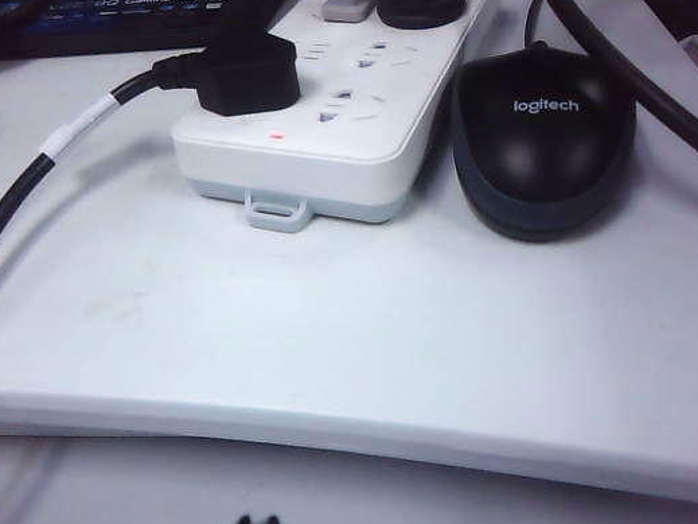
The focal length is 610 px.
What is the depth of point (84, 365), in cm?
18.3
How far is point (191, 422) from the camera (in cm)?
17.2
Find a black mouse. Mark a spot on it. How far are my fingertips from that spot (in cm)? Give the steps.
Where the fingertips would meet: at (257, 522), depth ≈ 9.6 cm
Black mouse: at (542, 129), depth ≈ 19.1 cm
Forward = object depth − fingertip depth = 19.1 − 9.6 = 9.5 cm
Right of the fingertips ≈ 8.0 cm
Down from the fingertips ≈ -8.5 cm
Total distance = √(forward² + right² + down²) = √(9.5² + 8.0² + (-8.5)²) = 15.0 cm
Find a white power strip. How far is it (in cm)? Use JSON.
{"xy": [334, 112], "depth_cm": 21.9}
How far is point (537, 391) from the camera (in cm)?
16.2
